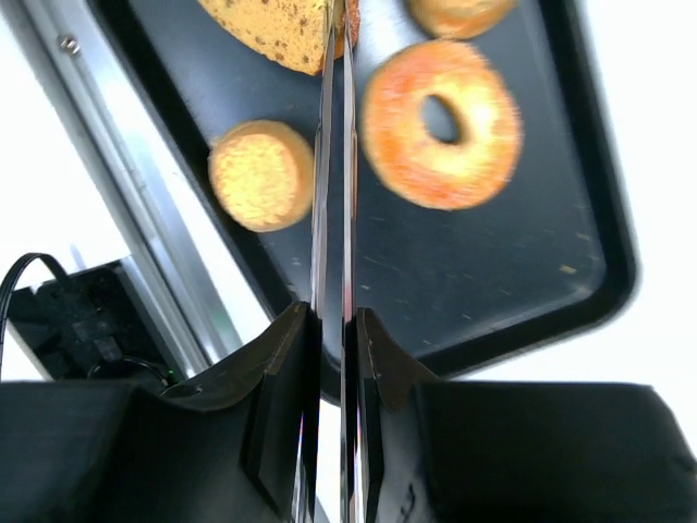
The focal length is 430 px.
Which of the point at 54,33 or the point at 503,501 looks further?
the point at 54,33

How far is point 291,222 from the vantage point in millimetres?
263

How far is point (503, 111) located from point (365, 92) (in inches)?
3.13

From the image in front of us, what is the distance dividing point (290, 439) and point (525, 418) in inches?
3.17

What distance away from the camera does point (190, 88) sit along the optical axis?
261 millimetres

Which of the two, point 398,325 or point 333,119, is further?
point 398,325

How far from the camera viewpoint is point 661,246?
0.285 meters

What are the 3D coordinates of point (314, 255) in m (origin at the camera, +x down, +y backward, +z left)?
(-0.007, -0.294, 0.024)

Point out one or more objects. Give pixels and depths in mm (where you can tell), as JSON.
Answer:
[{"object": "black tray", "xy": [512, 274], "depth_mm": 298}, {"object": "round bun", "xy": [263, 175], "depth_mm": 242}, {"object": "brown seeded bread slice", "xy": [273, 26], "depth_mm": 200}, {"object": "ring-shaped bagel", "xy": [441, 122]}]

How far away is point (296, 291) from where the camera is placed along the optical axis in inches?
12.21

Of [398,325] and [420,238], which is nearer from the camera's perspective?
[420,238]

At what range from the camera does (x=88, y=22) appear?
255mm

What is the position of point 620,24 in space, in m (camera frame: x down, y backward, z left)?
(-0.136, -0.238, -0.153)

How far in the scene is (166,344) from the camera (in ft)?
1.100

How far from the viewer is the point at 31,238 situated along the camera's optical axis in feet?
0.980

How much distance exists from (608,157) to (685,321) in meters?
0.150

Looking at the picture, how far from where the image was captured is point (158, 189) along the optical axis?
0.293 meters

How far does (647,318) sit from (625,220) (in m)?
0.090
